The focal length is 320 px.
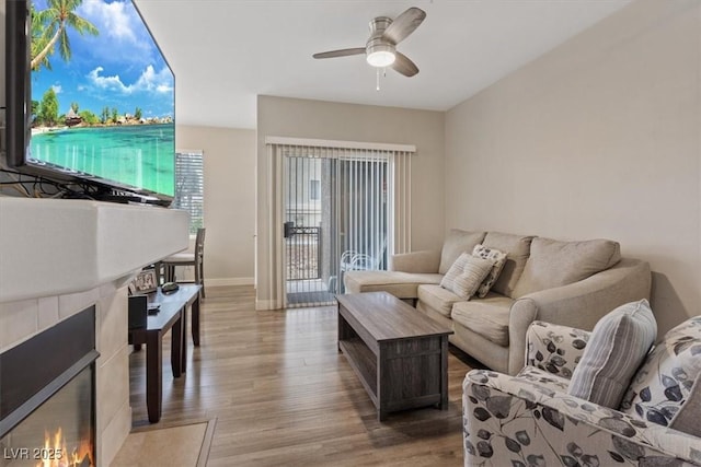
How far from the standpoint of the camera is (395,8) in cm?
224

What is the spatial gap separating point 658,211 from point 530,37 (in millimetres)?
1647

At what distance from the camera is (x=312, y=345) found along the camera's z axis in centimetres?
284

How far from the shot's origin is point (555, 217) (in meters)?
2.82

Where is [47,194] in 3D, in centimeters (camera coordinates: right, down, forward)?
(-101, -13, 107)

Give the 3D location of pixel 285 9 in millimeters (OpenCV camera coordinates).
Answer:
(-460, -1585, 2270)

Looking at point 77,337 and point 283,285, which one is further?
point 283,285

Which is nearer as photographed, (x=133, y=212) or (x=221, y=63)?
(x=133, y=212)

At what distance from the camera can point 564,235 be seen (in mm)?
2744

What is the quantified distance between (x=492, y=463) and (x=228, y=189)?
16.9 feet

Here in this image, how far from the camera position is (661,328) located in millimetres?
2125

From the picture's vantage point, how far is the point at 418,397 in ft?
6.02

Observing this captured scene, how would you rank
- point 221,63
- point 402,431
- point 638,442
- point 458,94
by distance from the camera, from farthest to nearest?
1. point 458,94
2. point 221,63
3. point 402,431
4. point 638,442

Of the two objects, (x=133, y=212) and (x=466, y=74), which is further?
(x=466, y=74)

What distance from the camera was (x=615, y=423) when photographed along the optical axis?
32.2 inches

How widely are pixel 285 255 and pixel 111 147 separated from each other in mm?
2806

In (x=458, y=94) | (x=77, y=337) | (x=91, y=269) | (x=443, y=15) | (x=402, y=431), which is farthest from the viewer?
(x=458, y=94)

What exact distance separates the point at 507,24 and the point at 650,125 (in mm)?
1216

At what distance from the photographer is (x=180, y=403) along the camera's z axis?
196 cm

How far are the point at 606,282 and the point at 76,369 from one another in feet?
8.90

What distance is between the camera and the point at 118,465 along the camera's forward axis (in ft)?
4.83

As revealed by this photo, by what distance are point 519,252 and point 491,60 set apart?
1802 millimetres

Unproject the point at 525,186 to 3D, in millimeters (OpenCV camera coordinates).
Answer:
(1706, -460, 3141)
